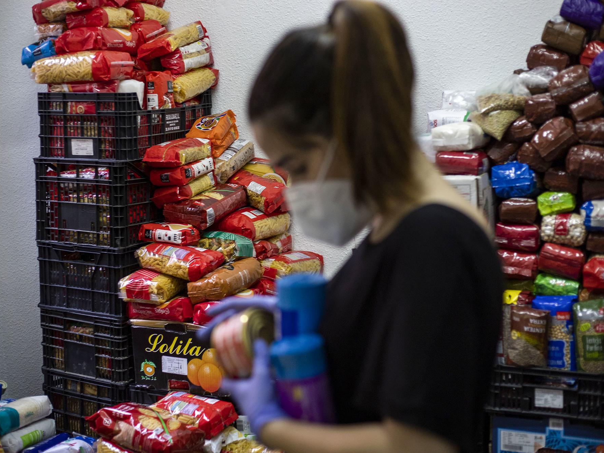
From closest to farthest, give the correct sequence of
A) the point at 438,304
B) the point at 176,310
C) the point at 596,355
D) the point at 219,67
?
1. the point at 438,304
2. the point at 596,355
3. the point at 176,310
4. the point at 219,67

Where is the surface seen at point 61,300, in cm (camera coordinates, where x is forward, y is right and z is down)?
(306, -118, 36)

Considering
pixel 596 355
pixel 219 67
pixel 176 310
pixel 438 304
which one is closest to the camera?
pixel 438 304

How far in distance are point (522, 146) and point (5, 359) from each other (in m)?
3.23

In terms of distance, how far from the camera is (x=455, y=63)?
3.02 meters

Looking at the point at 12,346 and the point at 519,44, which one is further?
the point at 12,346

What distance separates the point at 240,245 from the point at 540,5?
1.73 m

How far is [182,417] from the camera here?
8.40 feet

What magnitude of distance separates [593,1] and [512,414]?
163 cm

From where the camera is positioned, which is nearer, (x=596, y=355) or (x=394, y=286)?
(x=394, y=286)

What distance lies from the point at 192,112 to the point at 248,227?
2.42 ft

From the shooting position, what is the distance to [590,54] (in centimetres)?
250

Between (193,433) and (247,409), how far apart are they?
153 centimetres

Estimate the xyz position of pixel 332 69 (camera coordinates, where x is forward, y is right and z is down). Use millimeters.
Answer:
(904, 43, -225)

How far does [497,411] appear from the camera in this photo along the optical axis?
2501mm

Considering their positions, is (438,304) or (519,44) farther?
(519,44)

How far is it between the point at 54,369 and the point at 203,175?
122cm

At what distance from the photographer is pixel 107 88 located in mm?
2886

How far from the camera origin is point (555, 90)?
2466mm

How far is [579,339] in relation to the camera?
2.38 meters

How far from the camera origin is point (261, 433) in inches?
40.4

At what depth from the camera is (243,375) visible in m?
1.16

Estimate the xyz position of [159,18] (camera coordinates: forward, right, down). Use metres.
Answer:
(3.36, -0.76, -1.11)
